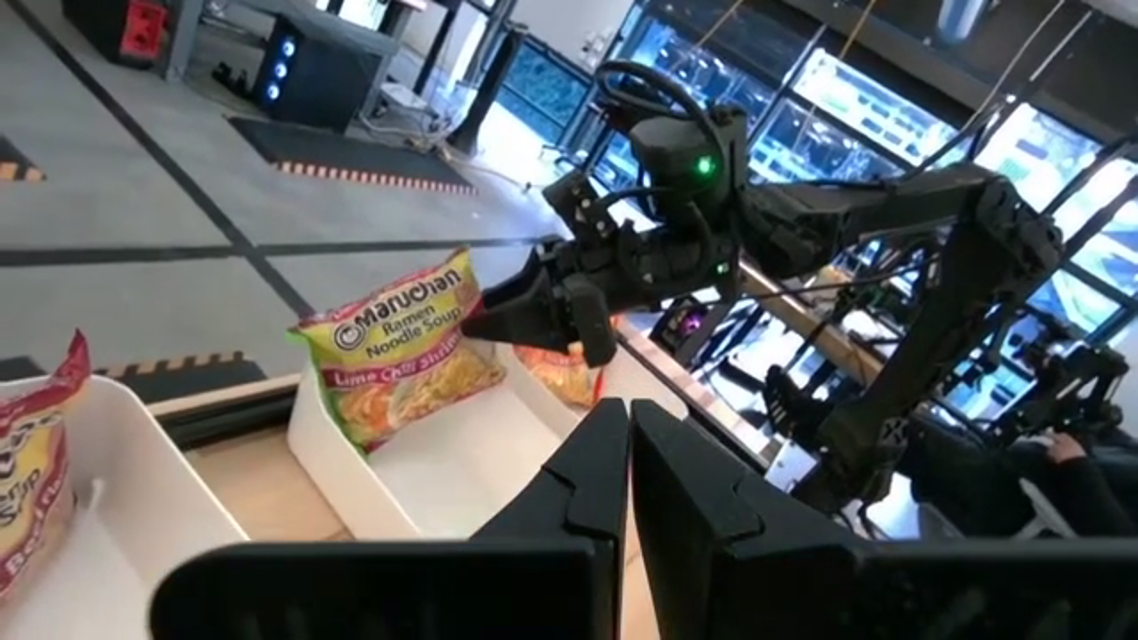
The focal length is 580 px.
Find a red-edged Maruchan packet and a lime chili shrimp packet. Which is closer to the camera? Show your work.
Red-edged Maruchan packet: at (38, 496), depth ~ 23.8 cm
Lime chili shrimp packet: at (400, 365), depth ~ 41.1 cm
Compare the depths: 23.8 < 41.1
Closer to the camera: red-edged Maruchan packet
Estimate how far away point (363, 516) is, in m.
0.365
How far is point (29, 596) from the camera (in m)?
0.261
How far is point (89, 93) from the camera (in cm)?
247.8
